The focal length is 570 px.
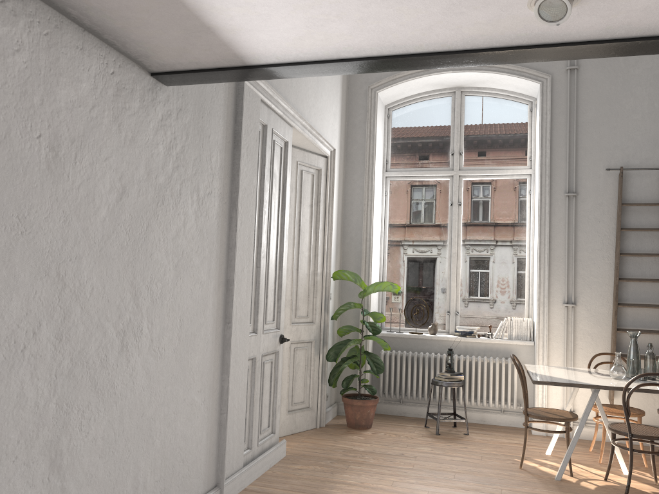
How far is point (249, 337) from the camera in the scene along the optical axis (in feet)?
13.6

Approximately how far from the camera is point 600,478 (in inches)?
179

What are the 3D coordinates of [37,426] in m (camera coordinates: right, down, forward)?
(-1.12, 0.67, 2.18)

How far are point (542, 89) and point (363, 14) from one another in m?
4.64

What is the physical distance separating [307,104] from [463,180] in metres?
2.41

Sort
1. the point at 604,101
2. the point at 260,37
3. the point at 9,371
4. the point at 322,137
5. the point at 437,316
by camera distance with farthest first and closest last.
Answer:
the point at 437,316 → the point at 604,101 → the point at 322,137 → the point at 260,37 → the point at 9,371

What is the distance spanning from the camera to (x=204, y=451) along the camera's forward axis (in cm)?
349

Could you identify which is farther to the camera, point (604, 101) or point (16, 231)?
point (604, 101)

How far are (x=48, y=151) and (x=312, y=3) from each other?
45.5 inches

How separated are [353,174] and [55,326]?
4773 millimetres

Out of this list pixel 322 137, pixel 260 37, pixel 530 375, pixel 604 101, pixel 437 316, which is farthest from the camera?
pixel 437 316

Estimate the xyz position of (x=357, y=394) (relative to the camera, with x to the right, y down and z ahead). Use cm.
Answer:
(30, 154, 617)

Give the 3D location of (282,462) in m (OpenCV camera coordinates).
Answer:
(-0.38, 1.71, 4.64)

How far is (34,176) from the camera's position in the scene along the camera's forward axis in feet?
7.03

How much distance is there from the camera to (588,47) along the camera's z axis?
7.64ft

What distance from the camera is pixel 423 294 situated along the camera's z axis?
6.86 metres

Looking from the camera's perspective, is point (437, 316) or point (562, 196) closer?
point (562, 196)

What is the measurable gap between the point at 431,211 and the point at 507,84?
1681 mm

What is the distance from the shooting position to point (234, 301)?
12.7ft

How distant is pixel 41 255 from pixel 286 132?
292cm

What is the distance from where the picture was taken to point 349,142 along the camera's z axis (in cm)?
672

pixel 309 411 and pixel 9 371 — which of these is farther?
pixel 309 411

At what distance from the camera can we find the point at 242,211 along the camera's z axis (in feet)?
13.0
